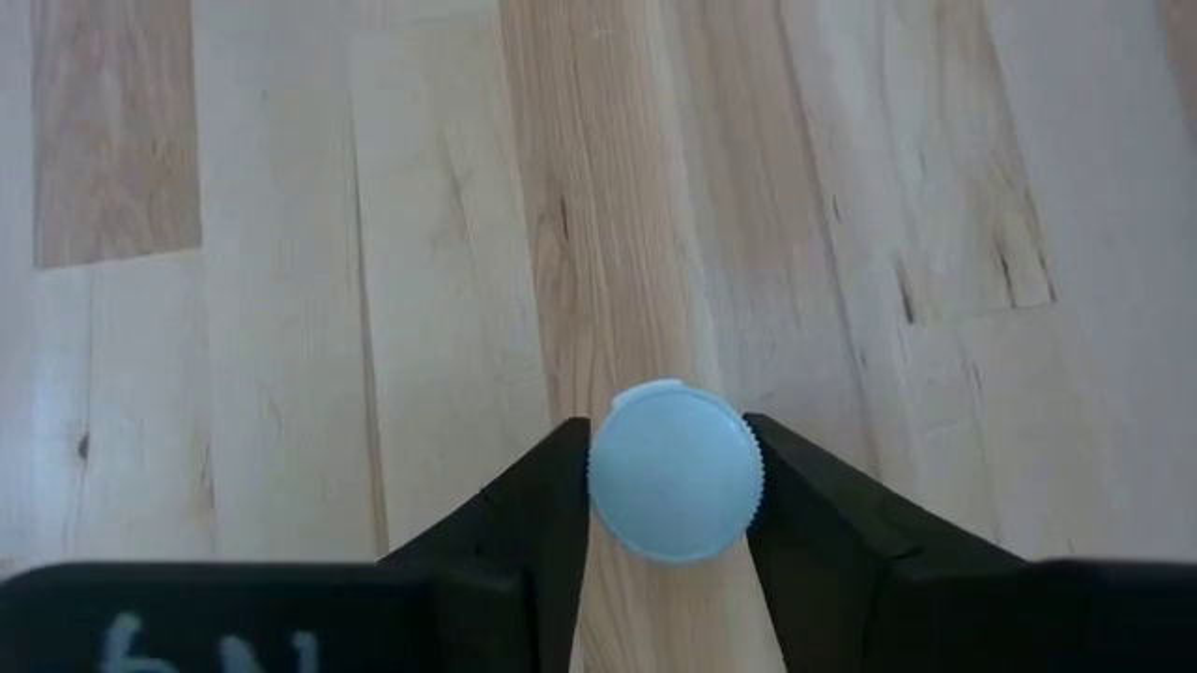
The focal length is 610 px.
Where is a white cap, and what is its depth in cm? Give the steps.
Location: (676, 477)
Edge pixels: (596, 434), (755, 514)
Size in the image = sqrt((755 - 596)**2 + (514 - 434)**2) = 178 px
True size ~ 2.6 cm
Depth = focal length * true size / size in the image = 610 * 2.6 / 178 = 8.9 cm
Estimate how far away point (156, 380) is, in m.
0.16
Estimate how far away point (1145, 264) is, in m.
0.15
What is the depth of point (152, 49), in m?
0.17
